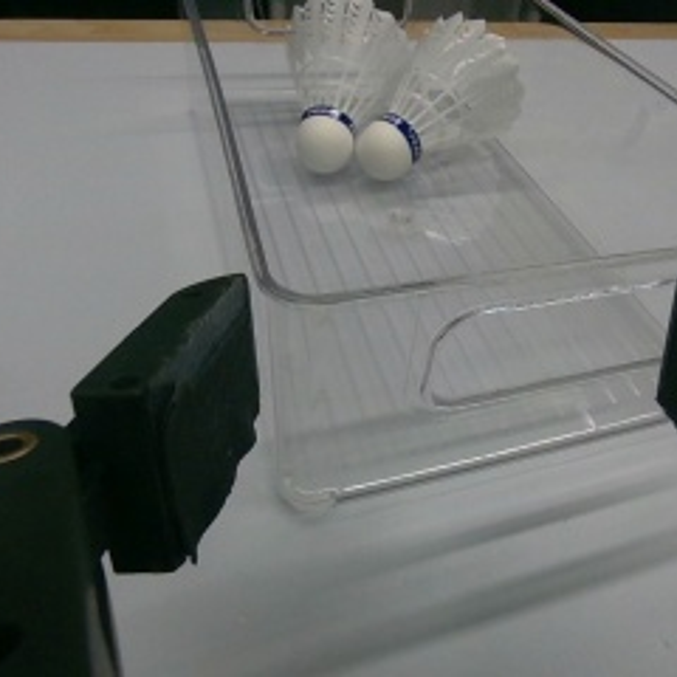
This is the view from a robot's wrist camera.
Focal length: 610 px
Q1. Judging by the image, how wide do you think the white plastic shuttlecock at (455,100) is?
A1. about 0.049 metres

Q2. how long is the white plastic shuttlecock at (455,100)
A2. about 0.070 metres

